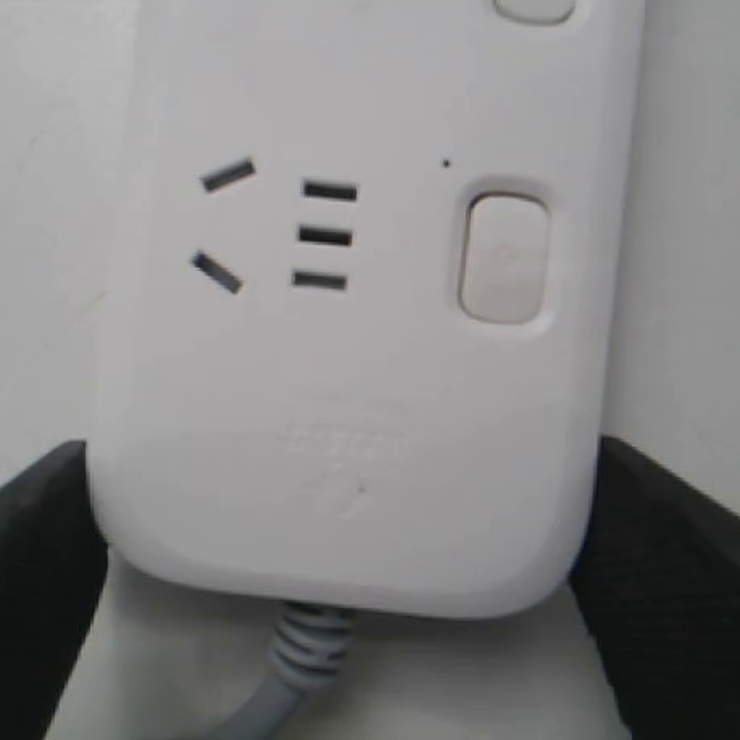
If I'm looking through this camera, how far away is the power strip at (352, 386)? Give it in cm.
Answer: around 10.5 cm
By how much, and which way, is the power strip at (352, 386) off to the side of the gripper? Give it in cm.
Answer: right by 0.1 cm
What vertical jog, in the tool frame, puts the fingertips in line with the power strip at (352, 386)? Give it in cm.
Answer: up by 2.7 cm
